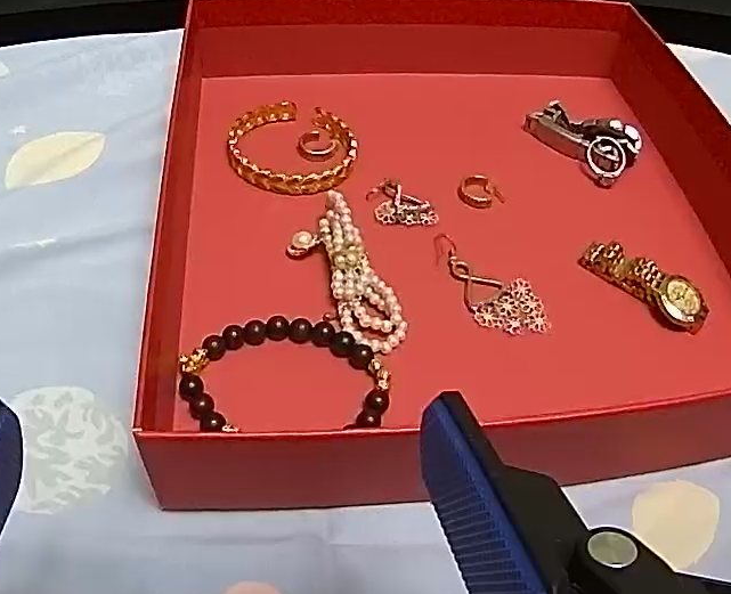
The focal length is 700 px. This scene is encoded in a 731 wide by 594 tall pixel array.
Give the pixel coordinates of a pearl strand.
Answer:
(358, 266)

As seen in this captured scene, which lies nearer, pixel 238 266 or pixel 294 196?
pixel 238 266

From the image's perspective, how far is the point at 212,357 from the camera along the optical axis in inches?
9.32

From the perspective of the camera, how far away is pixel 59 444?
21.5 centimetres

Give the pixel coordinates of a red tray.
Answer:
(506, 448)

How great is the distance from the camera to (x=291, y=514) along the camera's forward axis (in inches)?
8.12

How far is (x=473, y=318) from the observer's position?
0.263 metres

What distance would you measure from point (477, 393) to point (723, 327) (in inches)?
4.53

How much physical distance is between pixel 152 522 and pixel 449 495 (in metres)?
0.127

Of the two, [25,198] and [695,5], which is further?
[695,5]

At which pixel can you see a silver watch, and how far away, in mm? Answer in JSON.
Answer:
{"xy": [586, 140], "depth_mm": 320}

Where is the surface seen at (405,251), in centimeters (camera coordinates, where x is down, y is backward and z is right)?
(-1.8, -28.1, 1.6)

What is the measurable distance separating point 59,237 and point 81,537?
132 millimetres

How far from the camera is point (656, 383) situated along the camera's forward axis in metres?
0.249

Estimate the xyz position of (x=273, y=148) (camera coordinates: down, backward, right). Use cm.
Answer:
(-6.8, -31.6, -4.1)

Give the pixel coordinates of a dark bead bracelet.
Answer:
(278, 357)

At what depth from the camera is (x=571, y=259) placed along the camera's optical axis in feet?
0.939

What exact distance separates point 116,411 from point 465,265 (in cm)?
14.2

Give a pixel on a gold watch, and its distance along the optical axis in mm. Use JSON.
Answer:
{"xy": [655, 283], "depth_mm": 268}

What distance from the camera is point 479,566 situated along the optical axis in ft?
0.306

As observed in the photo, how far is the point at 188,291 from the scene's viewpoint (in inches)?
10.12

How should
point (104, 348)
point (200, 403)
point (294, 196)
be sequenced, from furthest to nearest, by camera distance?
point (294, 196)
point (104, 348)
point (200, 403)

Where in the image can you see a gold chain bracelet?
(290, 152)
